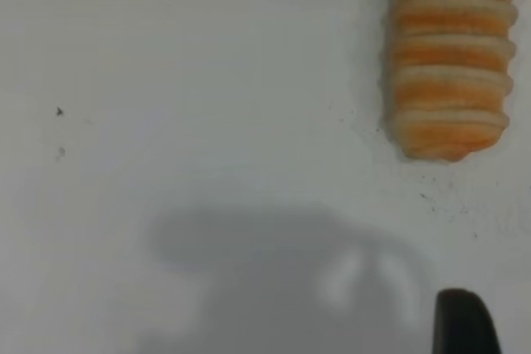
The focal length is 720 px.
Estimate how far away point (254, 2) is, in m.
0.37
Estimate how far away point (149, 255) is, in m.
0.34
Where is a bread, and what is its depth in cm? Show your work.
Pixel: (453, 19)
Opposite edges: (388, 16), (513, 25)
Apparent size = sqrt((513 - 388)**2 + (25 - 16)**2) = 125 px
Real size ~ 5.8 cm
Distance from the camera = focal length * real size / apparent size = 720 * 5.8 / 125 = 33.4 cm
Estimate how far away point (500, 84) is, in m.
0.33
